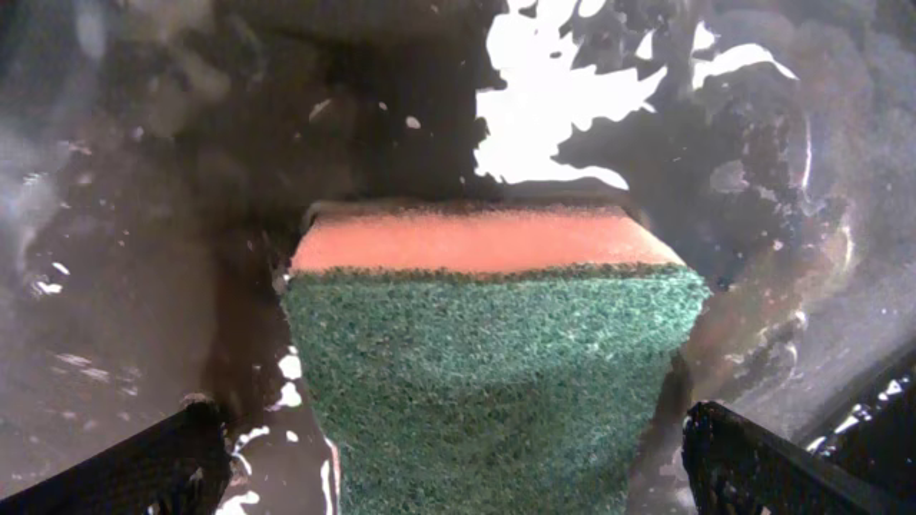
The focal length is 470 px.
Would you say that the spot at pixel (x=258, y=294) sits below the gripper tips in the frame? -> no
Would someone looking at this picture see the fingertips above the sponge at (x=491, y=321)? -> no
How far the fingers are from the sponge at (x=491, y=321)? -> 0.038 m
